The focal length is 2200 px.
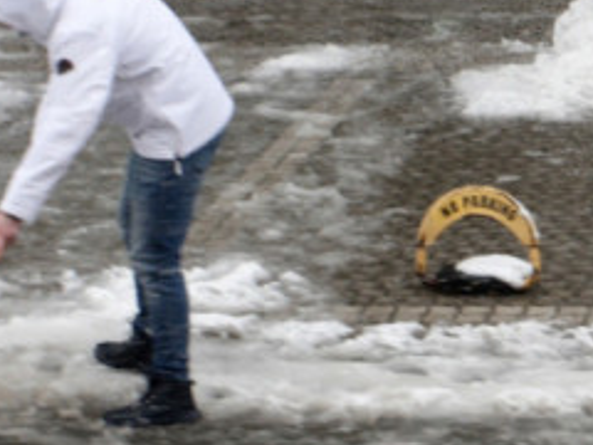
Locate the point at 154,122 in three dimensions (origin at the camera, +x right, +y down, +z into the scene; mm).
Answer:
(-425, -300, 6632)

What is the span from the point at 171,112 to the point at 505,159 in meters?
4.24

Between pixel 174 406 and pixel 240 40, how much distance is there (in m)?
8.04

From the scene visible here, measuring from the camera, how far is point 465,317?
7.94 metres

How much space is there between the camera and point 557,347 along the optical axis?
749cm

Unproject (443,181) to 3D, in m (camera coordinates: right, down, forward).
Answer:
(0.68, -0.19, 10.23)

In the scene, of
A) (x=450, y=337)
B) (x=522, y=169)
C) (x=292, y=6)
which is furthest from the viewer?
(x=292, y=6)

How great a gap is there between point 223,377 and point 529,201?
2.82 m

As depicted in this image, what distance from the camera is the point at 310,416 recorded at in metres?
6.82

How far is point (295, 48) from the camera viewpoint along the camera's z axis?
14222mm

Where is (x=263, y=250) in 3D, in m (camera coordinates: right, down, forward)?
(-0.14, 0.12, 9.10)

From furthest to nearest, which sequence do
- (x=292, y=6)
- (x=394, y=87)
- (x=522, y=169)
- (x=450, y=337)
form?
(x=292, y=6)
(x=394, y=87)
(x=522, y=169)
(x=450, y=337)

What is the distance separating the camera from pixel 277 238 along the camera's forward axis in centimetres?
930

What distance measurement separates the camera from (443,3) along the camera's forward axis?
630 inches

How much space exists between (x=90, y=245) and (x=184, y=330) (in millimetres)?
2633

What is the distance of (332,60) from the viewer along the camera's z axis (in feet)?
44.9

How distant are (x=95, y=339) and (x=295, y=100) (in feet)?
16.0

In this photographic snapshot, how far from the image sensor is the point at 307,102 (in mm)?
12363

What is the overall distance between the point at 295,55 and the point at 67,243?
470cm

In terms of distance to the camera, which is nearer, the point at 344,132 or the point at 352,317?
the point at 352,317

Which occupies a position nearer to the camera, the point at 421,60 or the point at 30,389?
the point at 30,389

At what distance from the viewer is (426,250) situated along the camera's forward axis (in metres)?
8.37

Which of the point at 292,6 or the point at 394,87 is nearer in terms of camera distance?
the point at 394,87
